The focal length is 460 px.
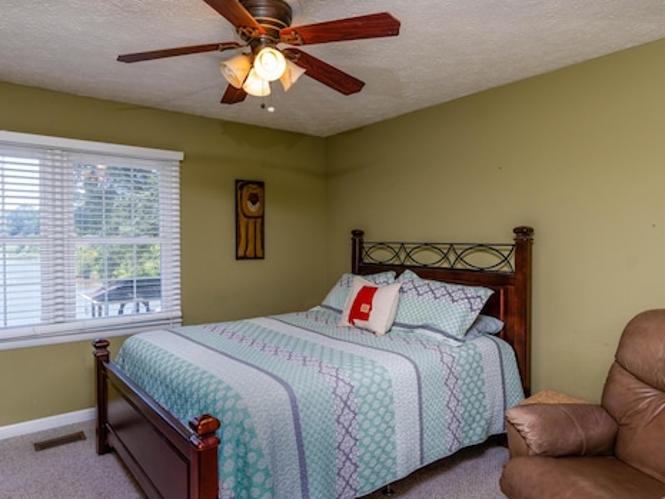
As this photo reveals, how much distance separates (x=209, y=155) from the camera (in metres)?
3.98

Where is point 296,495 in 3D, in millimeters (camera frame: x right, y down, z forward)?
(-152, 1010, 1890)

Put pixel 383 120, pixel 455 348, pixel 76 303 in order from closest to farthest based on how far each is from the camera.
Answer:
pixel 455 348
pixel 76 303
pixel 383 120

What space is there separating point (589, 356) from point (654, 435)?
88 centimetres

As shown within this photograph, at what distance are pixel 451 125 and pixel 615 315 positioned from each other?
5.73ft

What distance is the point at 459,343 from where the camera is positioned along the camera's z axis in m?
2.84

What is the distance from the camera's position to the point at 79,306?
3338mm

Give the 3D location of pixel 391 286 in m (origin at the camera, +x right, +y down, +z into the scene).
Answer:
(0.40, 0.26, 3.25)

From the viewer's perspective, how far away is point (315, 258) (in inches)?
189

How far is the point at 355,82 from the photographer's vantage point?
216 cm

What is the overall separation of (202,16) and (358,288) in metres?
2.06

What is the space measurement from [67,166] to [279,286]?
2.16m

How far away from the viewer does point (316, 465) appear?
6.49ft

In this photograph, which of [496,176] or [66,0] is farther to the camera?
[496,176]

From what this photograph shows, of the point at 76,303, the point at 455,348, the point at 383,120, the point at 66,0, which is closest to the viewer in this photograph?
the point at 66,0

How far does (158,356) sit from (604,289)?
103 inches

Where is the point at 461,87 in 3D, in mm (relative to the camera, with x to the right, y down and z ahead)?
(906, -1153, 3327)

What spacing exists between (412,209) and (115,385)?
8.63ft

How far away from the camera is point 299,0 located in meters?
2.02

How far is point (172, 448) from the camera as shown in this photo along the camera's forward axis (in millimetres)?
1950

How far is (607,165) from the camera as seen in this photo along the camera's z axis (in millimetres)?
2832

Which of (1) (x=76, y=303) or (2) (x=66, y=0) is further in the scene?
(1) (x=76, y=303)
